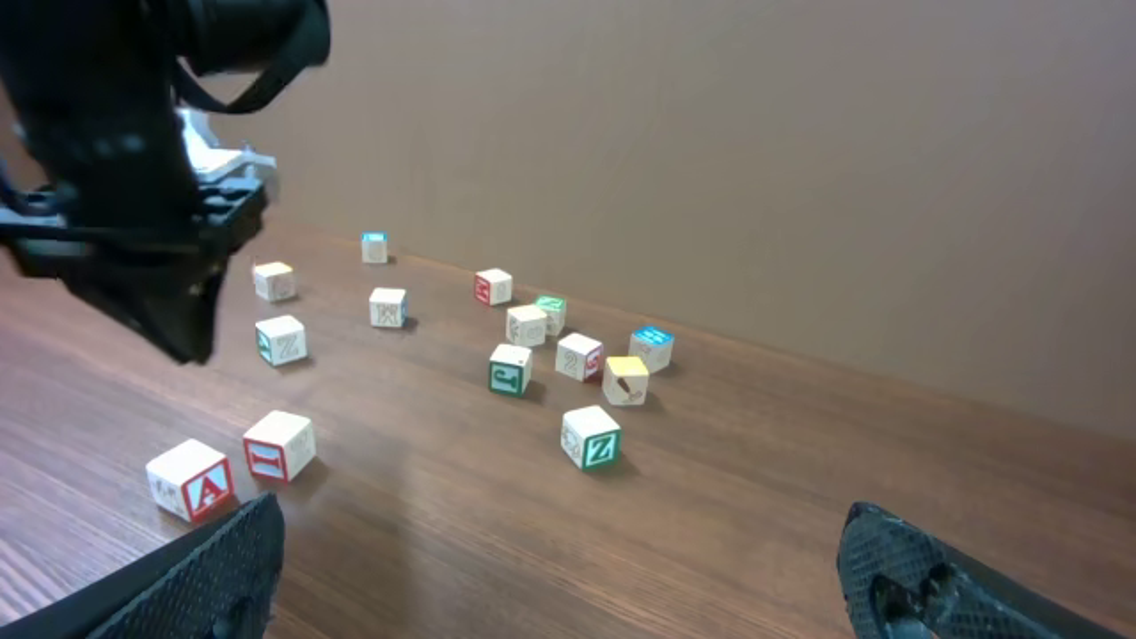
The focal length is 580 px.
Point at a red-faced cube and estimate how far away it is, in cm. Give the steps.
Location: (279, 444)
Endpoints: (279, 412), (279, 480)
Size in the image = 480 - 412 = 68 px
Real size ~ 4.2 cm
Depth = focal length * real size / size in the image = 580 * 4.2 / 68 = 35.8 cm
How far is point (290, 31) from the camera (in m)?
0.261
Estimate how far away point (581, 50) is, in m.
0.590
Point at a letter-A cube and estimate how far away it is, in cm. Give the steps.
Location: (192, 480)
Endpoints: (155, 501), (229, 462)
Size in the image = sqrt((229 - 155)**2 + (501 - 462)**2) = 84 px
Real size ~ 4.5 cm
Depth = focal length * real size / size in the image = 580 * 4.5 / 84 = 31.1 cm
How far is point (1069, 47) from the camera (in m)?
0.437
